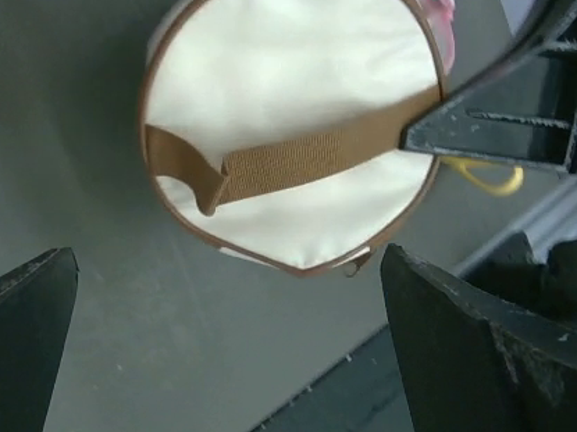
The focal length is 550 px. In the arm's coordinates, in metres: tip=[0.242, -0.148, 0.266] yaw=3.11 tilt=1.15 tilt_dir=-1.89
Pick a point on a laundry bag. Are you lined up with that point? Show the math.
Laundry bag: pixel (291, 71)
Where the gripper would land if lowered vertically: (24, 283)
Error right in the image ~ 0.084 m
Error up in the image ~ 0.102 m
Image right, in the arm's axes = (cos(yaw), sin(yaw)) = (cos(3.11), sin(3.11)) = (-1.000, 0.032)
Image up, in the arm's axes = (-sin(yaw), cos(yaw)) = (-0.032, -1.000)
Move = error right * image right + error up * image up = 0.084 * (-1.000, 0.032) + 0.102 * (-0.032, -1.000) = (-0.087, -0.099) m
New position = tip + move = (0.242, -0.148) + (-0.087, -0.099) = (0.155, -0.247) m
Length of the move = sqrt((-0.087)**2 + (-0.099)**2) = 0.132 m
Lined up (within 0.02 m)? 0.132 >= 0.02, so no
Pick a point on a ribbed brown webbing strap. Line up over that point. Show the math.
Ribbed brown webbing strap: pixel (269, 168)
Where the gripper would land if lowered vertically: (24, 283)
Error right in the image ~ 0.078 m
Error up in the image ~ 0.054 m
Image right, in the arm's axes = (cos(yaw), sin(yaw)) = (cos(3.11), sin(3.11)) = (-1.000, 0.032)
Image up, in the arm's axes = (-sin(yaw), cos(yaw)) = (-0.032, -1.000)
Move = error right * image right + error up * image up = 0.078 * (-1.000, 0.032) + 0.054 * (-0.032, -1.000) = (-0.080, -0.052) m
New position = tip + move = (0.242, -0.148) + (-0.080, -0.052) = (0.162, -0.200) m
Length of the move = sqrt((-0.080)**2 + (-0.052)**2) = 0.095 m
Lined up already (within 0.02 m)? 0.095 >= 0.02, so no
